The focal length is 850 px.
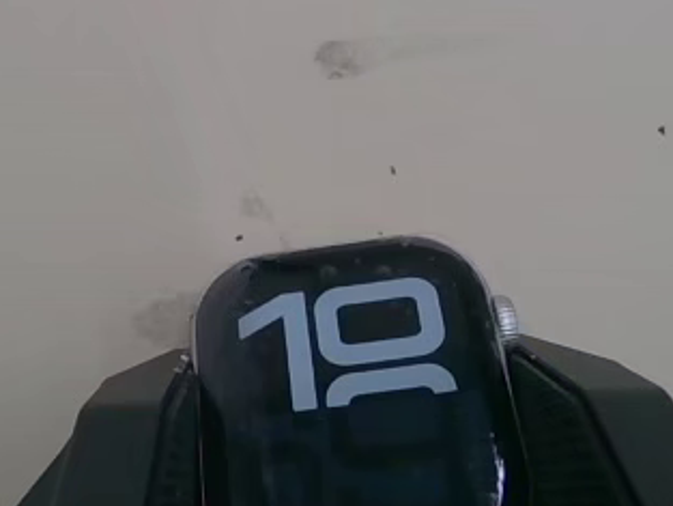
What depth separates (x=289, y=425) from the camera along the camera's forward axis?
8.8 cm

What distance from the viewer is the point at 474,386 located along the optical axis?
90mm

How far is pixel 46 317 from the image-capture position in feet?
0.350

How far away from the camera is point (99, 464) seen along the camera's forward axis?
0.069m

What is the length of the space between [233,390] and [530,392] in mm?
31

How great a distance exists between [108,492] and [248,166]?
0.211 ft

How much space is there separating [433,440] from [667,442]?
0.024m

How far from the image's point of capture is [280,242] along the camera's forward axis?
11.5 cm

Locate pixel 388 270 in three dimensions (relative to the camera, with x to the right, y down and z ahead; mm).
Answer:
(6, 2, 97)

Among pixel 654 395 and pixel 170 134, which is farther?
pixel 170 134

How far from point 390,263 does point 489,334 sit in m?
0.013

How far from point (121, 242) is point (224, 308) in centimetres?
2.6

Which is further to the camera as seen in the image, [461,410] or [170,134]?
[170,134]

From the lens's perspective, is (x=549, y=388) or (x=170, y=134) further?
(x=170, y=134)

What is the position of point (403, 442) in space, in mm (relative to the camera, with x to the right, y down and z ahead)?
(7, 19, 87)

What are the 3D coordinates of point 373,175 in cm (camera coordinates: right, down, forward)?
(0.5, -1.1, 12.1)

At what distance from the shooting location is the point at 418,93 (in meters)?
0.130

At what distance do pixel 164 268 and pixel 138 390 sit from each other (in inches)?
1.24

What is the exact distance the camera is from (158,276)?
4.38 inches

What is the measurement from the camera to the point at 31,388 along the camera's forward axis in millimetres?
101

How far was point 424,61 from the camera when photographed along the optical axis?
0.134 metres
